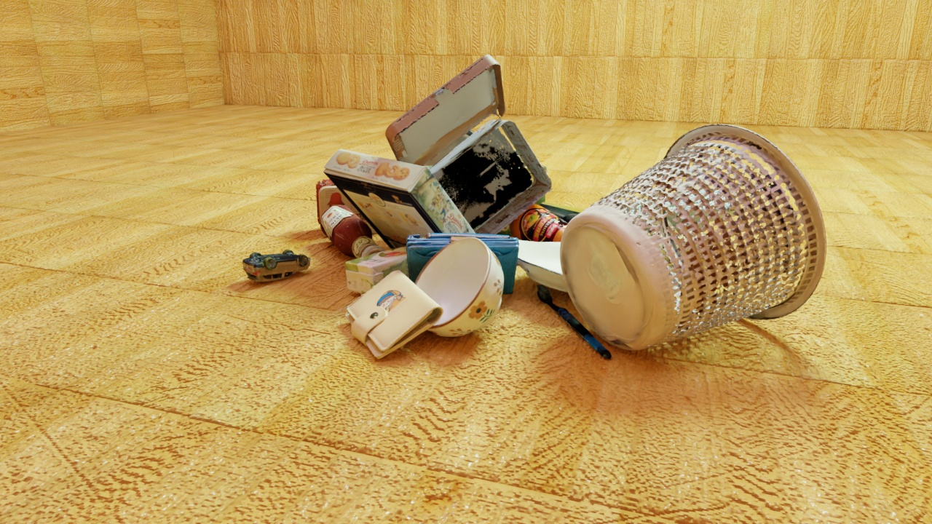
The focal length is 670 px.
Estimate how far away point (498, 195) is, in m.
1.06
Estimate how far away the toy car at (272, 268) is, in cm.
89.5
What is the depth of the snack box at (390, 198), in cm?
91.2
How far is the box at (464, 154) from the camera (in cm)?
96.0
